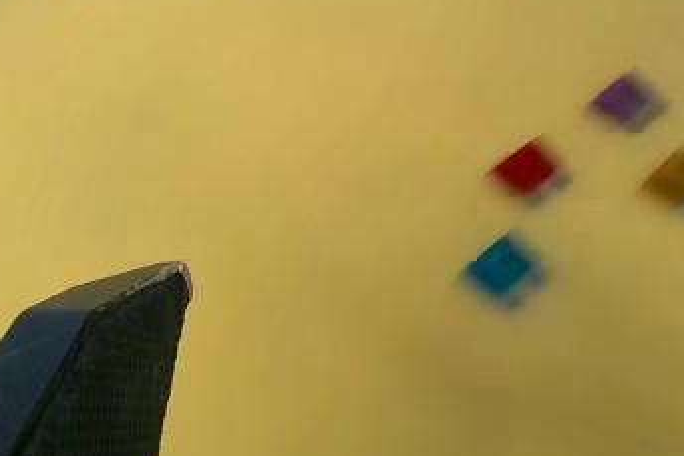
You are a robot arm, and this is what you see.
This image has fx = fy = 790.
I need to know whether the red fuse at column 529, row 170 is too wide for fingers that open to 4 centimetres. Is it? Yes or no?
no
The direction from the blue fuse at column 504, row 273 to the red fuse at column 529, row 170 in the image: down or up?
up
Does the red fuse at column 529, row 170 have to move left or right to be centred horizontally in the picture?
left
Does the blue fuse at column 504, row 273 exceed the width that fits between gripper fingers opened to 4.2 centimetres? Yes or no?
no
